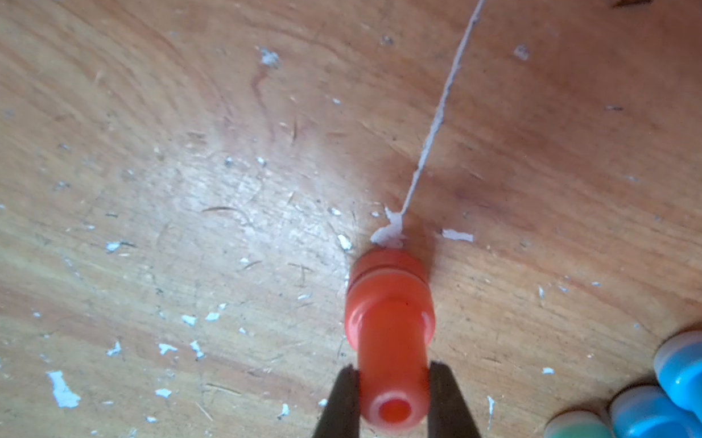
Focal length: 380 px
Measure the spot at pixel (615,199) to the spot at pixel (174,278), straight line. [cm] A rough figure will do.
14 cm
Which one is less deep in the scene, the spot at pixel (174,278) or the spot at pixel (644,242)?
The spot at pixel (644,242)
Report the depth value at the spot at pixel (656,115). [cm] A rough figure will do.
9 cm
How far from the camera would you say the spot at pixel (362,277) is (cm)? A rough figure will do.
11 cm
Need depth of the spot at pixel (138,174) from the camera. [cm] A rough figure will do.
11 cm
